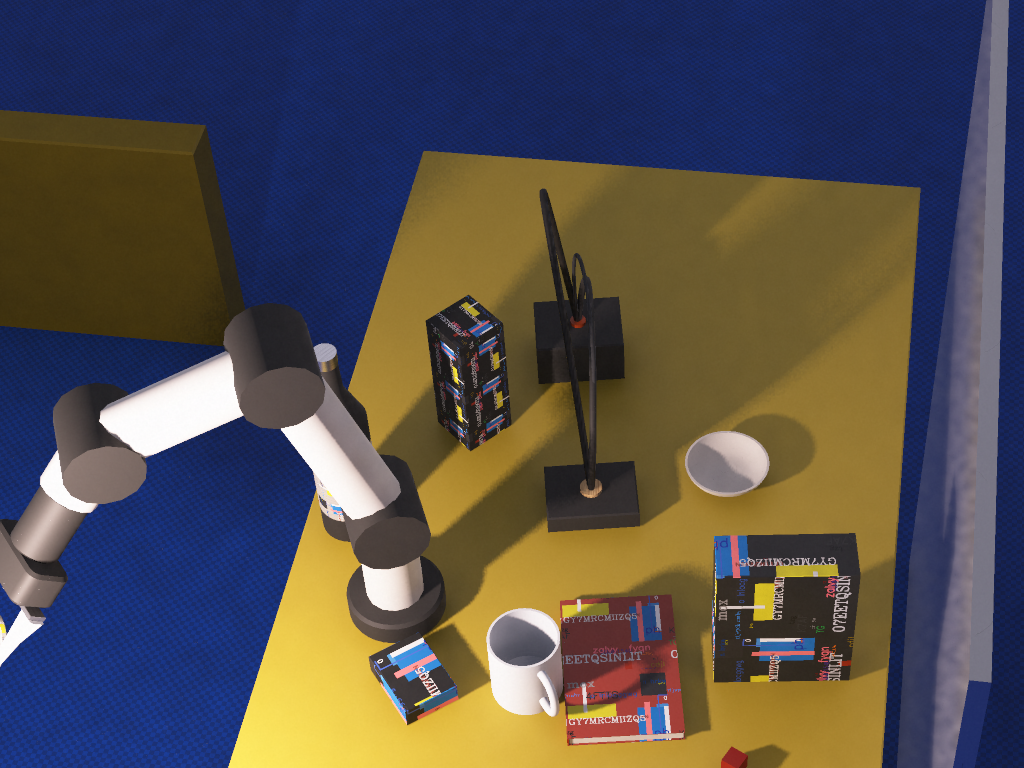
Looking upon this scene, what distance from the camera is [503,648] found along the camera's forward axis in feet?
7.84

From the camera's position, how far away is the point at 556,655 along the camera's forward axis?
231.9cm

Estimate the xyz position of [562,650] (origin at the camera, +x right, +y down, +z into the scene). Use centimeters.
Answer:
(5.9, 31.3, 240.9)

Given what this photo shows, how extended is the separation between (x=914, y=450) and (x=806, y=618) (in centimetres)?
153.1

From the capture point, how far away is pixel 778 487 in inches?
101.49

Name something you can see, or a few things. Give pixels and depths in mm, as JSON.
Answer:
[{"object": "bowl", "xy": [727, 463], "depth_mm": 2604}]

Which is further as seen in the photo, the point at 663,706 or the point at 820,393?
the point at 820,393

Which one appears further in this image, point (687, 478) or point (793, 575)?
point (687, 478)

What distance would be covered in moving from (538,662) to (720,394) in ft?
1.59

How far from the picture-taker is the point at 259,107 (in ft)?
14.91

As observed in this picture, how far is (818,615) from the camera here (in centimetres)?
228.3

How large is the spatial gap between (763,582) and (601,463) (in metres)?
0.40

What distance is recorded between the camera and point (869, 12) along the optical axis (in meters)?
4.66

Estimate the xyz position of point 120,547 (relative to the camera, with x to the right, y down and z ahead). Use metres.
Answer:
(-0.708, 0.296, 3.705)

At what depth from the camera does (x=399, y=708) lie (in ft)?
7.76

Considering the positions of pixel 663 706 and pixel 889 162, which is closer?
pixel 663 706

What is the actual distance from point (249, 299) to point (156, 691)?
0.95 meters

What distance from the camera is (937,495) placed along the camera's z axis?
2.79m
